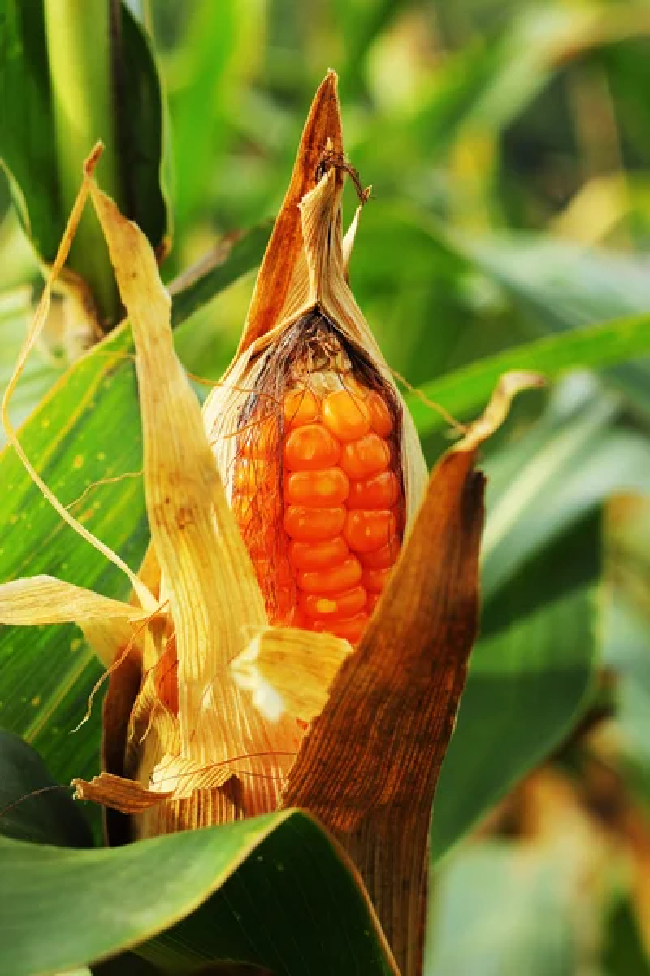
the depth at the corn cob (inches)? Digits only.
Answer:
10.8
Where along the depth axis is the orange corn kernel seen at 317,487, counting from the camera (inches)? Digits only.
Answer:
10.8
how far behind the brown dried husk leaf seen at 192,594, depth-wise, is pixel 101,18 (inches)? Digits only.
Answer:
2.4
What's the range from the camera to the corn kernel seen at 330,578 (inches)? Digits only.
Answer:
10.9
